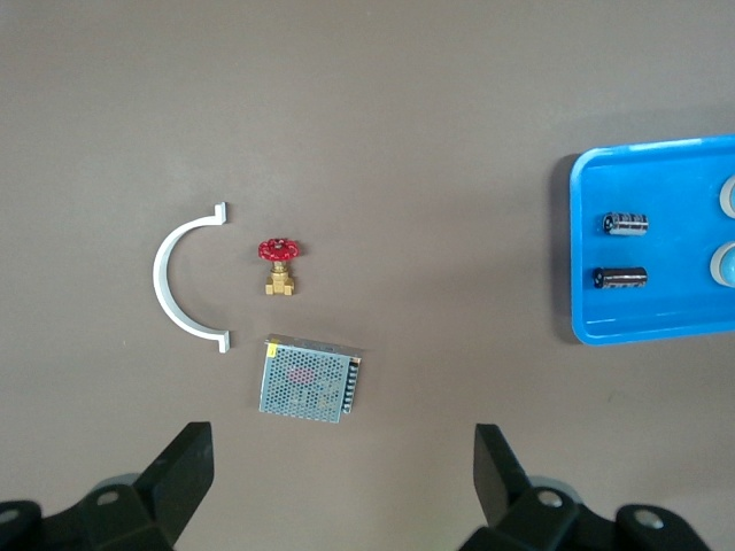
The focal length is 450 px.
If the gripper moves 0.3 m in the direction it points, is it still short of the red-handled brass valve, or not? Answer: Yes
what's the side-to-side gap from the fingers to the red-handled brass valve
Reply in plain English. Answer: Seen from the wrist camera, the red-handled brass valve is offset from the fingertips by 0.109 m to the left.
